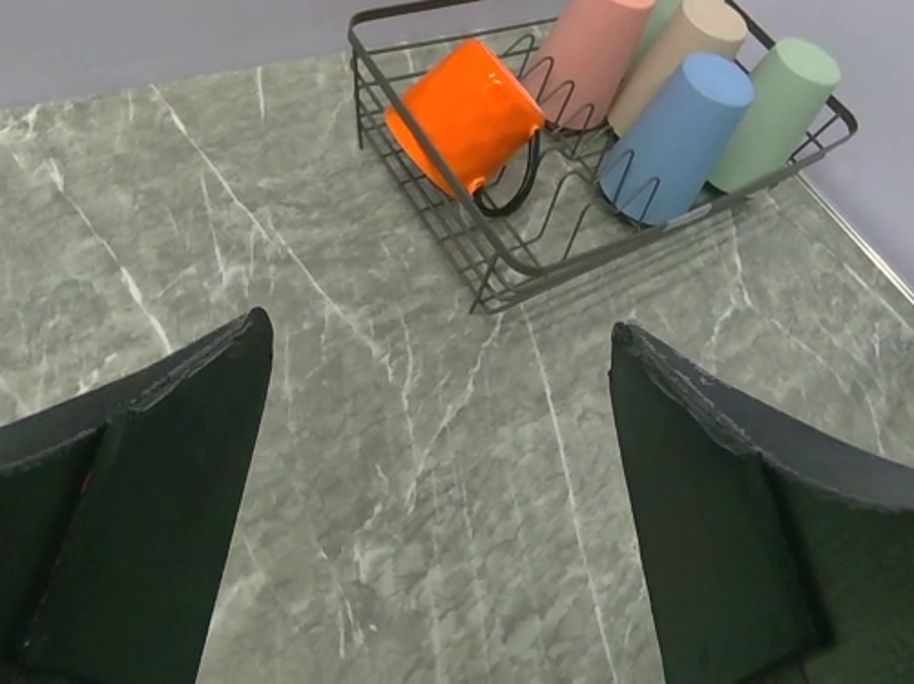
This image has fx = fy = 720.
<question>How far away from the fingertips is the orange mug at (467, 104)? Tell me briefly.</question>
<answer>35.0cm in a straight line.</answer>
